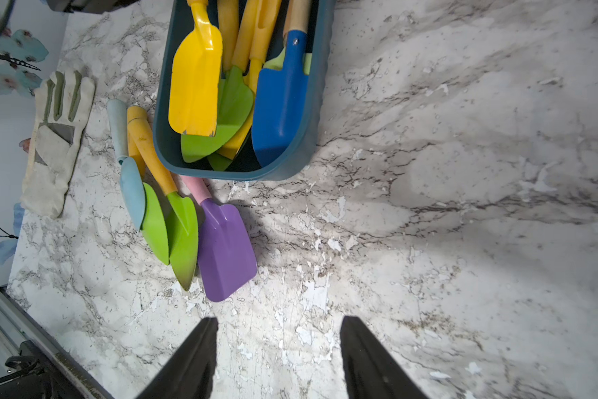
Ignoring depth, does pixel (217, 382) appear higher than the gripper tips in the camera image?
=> No
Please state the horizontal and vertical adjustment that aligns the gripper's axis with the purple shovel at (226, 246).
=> 5.1 centimeters to the left, 6.3 centimeters down
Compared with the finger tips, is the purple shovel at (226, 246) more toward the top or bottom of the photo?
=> Top
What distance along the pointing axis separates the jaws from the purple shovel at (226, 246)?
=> Around 13.9 centimeters
